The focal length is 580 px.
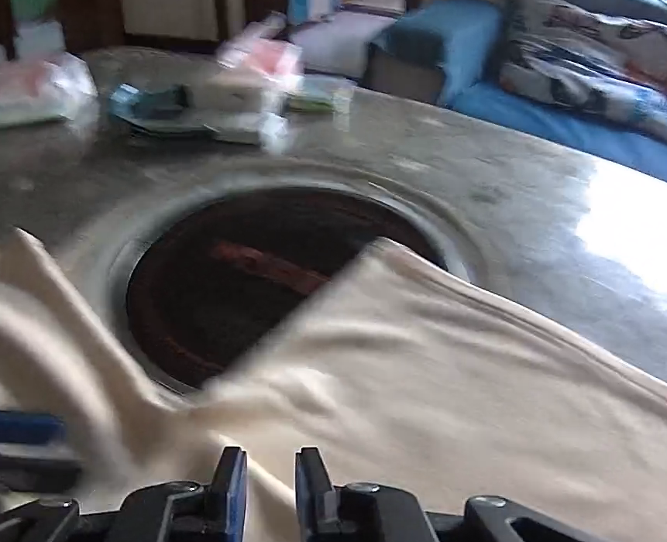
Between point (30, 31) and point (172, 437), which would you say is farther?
point (30, 31)

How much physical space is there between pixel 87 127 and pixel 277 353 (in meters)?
0.411

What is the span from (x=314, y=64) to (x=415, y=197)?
8.365ft

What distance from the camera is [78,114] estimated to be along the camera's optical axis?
2.017ft

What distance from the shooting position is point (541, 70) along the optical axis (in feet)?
5.137

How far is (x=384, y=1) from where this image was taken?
399.7 centimetres

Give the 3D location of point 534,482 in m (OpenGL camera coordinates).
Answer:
(0.102, -0.102, -0.258)

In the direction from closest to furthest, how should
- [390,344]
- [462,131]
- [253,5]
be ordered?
[390,344] → [462,131] → [253,5]

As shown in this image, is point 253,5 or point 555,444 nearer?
point 555,444

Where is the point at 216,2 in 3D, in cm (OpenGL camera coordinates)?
(-52.2, 128.5, -246.7)

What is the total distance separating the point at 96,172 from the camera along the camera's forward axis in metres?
0.500

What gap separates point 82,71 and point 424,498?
0.623 meters

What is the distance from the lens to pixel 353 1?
4.025m

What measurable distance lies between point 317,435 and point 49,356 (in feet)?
0.536

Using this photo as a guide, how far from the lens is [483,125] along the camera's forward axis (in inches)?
23.72

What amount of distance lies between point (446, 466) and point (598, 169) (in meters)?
0.408

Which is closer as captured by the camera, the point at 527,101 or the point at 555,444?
the point at 555,444

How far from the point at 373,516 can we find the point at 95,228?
0.399m

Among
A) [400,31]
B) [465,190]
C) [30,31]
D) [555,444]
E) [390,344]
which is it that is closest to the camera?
[555,444]

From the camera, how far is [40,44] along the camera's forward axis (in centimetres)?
305.1

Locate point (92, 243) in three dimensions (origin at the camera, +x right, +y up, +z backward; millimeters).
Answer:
(-183, 23, -411)

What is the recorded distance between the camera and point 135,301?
1.193 ft

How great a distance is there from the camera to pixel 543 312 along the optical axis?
36.5 cm
